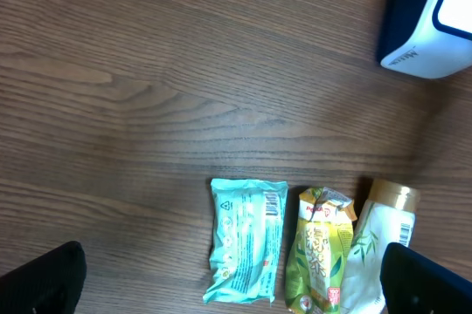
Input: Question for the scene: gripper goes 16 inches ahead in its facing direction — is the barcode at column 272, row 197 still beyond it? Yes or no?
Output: no
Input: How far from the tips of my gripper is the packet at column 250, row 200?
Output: Estimated at 7.7 inches.
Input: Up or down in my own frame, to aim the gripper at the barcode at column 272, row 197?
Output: Shift down.
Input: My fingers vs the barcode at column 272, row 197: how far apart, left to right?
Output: 1.7 inches to the right.
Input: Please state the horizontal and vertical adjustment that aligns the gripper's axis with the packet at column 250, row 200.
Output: Go 0.8 inches to the right and 3.7 inches down.
